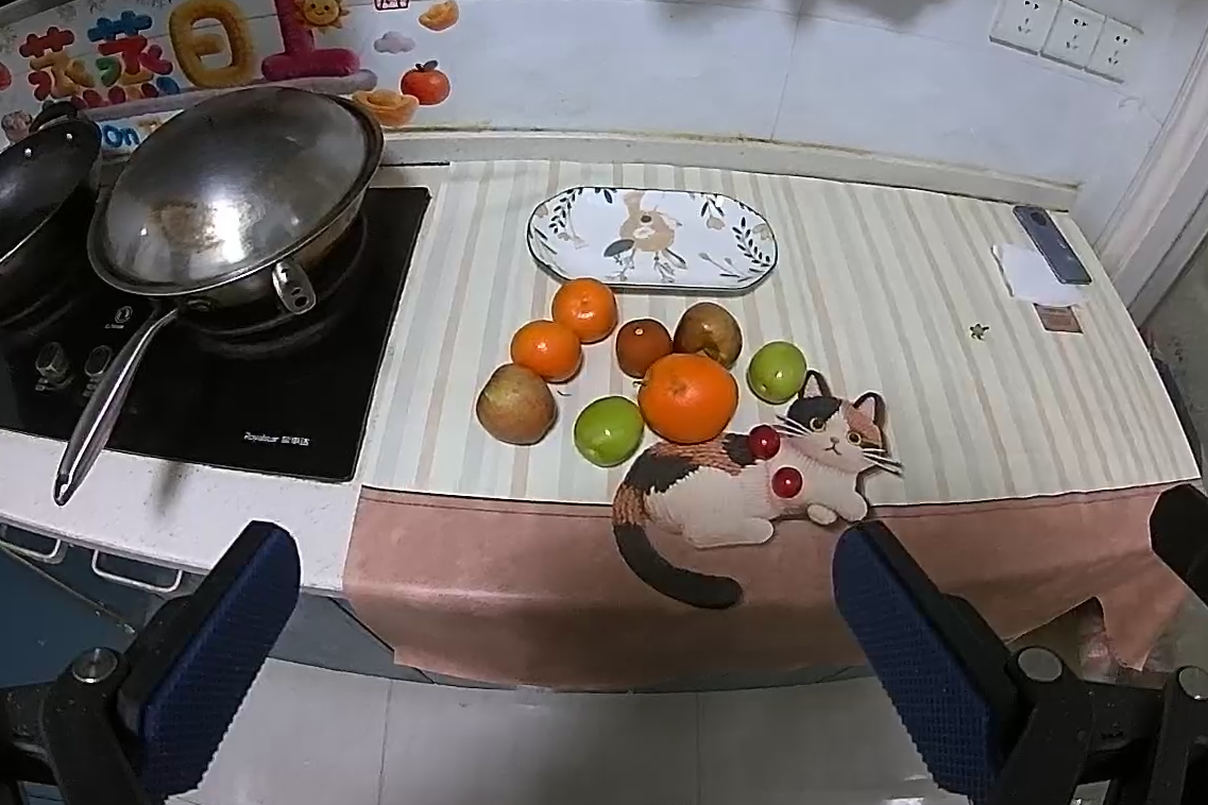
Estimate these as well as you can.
If a sorter got both items wrong, which would it have put in the 'large' bin: the flowered plate located at (x=644, y=240) or the green apple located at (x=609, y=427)?
[a] the flowered plate [b] the green apple
[b]
Is a small cleared corner of the counter enough for the flowered plate located at (x=644, y=240) if it's enough for the green apple?
[a] yes [b] no
[b]
If something struck the striped cloth located at (x=886, y=278) on its left as seen in the photo, would the striped cloth located at (x=886, y=278) move toward the edge or the middle of the frame?
[a] the middle [b] the edge
[b]
